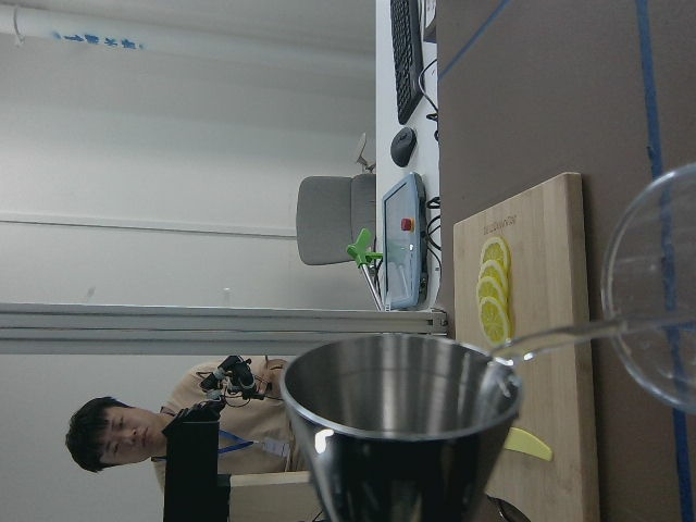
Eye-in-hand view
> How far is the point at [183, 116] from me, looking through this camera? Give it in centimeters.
269 cm
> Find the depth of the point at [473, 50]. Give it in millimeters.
684 mm
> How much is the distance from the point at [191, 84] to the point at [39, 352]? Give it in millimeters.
2411 mm
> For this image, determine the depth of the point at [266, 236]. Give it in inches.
105 in
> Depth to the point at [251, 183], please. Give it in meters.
2.71 m
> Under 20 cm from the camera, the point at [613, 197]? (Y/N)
N
